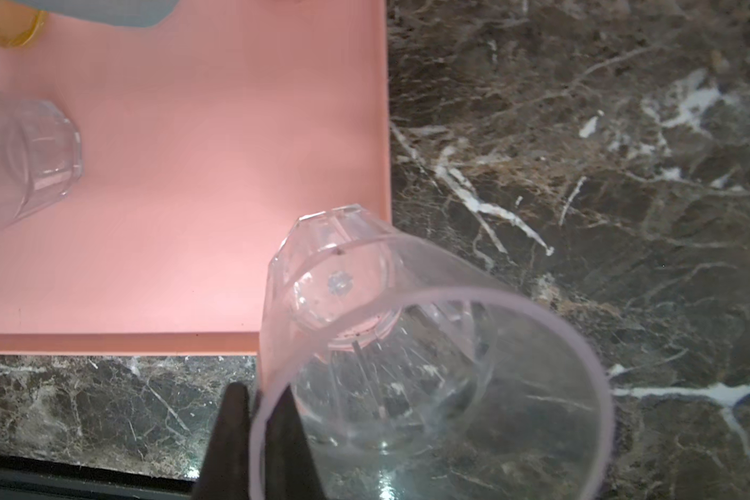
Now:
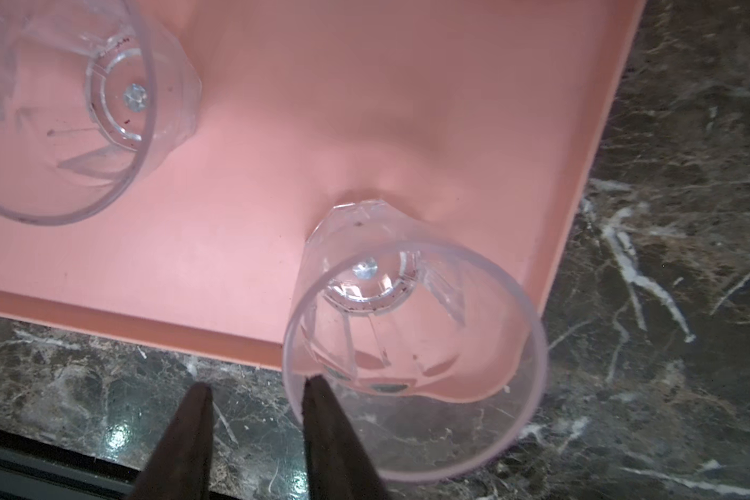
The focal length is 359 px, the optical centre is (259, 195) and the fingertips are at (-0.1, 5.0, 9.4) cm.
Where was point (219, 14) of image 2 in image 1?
[76, 75]
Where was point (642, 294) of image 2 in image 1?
[491, 220]
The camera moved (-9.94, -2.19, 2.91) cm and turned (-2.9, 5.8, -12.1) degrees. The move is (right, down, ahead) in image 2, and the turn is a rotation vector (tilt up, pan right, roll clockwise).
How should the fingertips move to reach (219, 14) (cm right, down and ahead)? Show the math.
Same point in image 1: (76, 75)
Lens distortion: small
Without the rotation = (76, 75) rotated by (2.9, -5.8, 12.1) degrees = (58, 4)
Shift in x = 58 − 219 = -161 px
Pixels from centre = 58 − 259 = -201 px
Depth = (focal length × move right − pixels from centre × move ahead) / shift = (359 × (-9.94) − (-201) × 2.91) / (-161) = (-3568.46 − (-584.91)) / (-161) = -2983.55 / (-161) = 18.5 cm
Right of the camera ≈ -2.1 cm
Down from the camera ≈ -8.8 cm
Offset = (right, down, depth) − fingertips = (-2.1, -8.8, 18.5) − (-0.1, 5.0, 9.4) = (-2.0, -13.8, 9.1) cm
Between the fingers? no
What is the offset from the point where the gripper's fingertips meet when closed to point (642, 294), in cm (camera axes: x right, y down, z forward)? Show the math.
Same point in image 1: (491, 220)
Lens distortion: small
Without the rotation = (491, 220) rotated by (2.9, -5.8, 12.1) degrees = (434, 242)
Shift in x = 434 − 642 = -208 px
Pixels from centre = 434 − 259 = 175 px
Depth = (focal length × move right − pixels from centre × move ahead) / shift = (359 × (-9.94) − 175 × 2.91) / (-208) = (-3568.46 − 509.25) / (-208) = -4077.71 / (-208) = 19.6 cm
Right of the camera ≈ 21.1 cm
Down from the camera ≈ 5.1 cm
Offset = (right, down, depth) − fingertips = (21.1, 5.1, 19.6) − (-0.1, 5.0, 9.4) = (21.2, 0.1, 10.2) cm
Between the fingers? no
